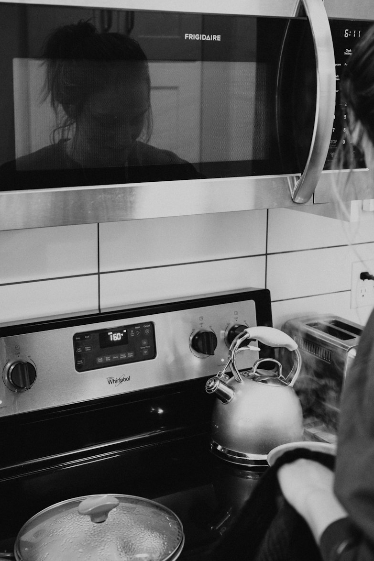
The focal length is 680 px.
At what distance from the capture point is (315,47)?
3.20ft

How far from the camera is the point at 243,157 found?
3.37 ft

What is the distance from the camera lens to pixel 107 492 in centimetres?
119

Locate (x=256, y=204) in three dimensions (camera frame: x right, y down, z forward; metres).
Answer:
(0.11, -0.12, 1.05)

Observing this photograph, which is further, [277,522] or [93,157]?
[93,157]

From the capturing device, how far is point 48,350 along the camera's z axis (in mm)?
1254

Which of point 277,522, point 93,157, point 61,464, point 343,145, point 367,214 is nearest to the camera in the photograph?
point 277,522

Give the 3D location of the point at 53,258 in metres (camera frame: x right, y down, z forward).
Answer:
(-0.25, -0.04, 1.29)

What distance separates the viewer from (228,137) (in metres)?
1.01

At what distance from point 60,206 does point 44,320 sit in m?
0.40

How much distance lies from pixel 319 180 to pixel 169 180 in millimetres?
265

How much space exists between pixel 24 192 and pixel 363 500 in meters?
0.57

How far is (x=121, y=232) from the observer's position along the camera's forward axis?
1.34m

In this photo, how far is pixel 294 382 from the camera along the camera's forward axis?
1463 mm

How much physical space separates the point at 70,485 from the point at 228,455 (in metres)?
0.29

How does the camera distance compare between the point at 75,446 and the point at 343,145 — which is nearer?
the point at 343,145

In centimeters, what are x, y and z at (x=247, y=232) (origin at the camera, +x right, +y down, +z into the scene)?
(13, -11, 149)

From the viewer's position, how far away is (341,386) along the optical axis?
4.71ft

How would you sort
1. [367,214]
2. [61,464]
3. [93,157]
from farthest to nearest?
[367,214] → [61,464] → [93,157]

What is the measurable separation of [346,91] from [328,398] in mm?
887

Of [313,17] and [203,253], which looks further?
[203,253]

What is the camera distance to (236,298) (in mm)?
1436

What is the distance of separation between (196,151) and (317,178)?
0.20m
